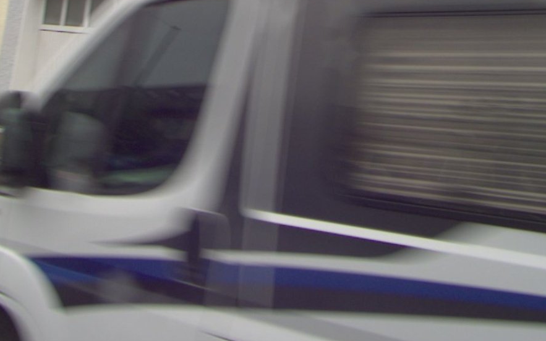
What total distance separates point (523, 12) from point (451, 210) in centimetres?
51

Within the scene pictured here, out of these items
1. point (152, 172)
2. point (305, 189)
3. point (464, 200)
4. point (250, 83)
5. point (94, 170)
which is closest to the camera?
point (464, 200)

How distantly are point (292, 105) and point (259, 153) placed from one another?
166 mm

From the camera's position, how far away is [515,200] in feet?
5.37

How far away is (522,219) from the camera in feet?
5.18

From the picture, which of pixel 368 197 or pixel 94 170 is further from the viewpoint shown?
pixel 94 170

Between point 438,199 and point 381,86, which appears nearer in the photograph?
point 438,199

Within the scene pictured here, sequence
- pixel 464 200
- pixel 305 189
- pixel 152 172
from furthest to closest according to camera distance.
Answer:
pixel 152 172 → pixel 305 189 → pixel 464 200

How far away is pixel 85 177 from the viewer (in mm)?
2240

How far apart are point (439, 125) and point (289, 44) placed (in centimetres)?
49

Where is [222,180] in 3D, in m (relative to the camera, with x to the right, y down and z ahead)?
(-0.15, 0.03, 1.83)

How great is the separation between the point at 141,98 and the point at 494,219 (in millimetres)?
1739

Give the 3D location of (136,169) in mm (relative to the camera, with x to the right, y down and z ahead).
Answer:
(-495, -2, 2174)

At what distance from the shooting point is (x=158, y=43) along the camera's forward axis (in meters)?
2.49

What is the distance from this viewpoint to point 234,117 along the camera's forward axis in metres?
1.85

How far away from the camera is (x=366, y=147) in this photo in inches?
68.6

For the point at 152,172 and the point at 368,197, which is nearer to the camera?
the point at 368,197

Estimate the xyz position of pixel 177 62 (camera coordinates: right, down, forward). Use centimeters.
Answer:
(-45, -48, 279)

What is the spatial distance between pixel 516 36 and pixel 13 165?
1682 millimetres

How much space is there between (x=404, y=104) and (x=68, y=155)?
1.27m

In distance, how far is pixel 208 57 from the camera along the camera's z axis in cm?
295

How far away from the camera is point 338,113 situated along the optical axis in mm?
1699

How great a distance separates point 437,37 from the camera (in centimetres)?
167
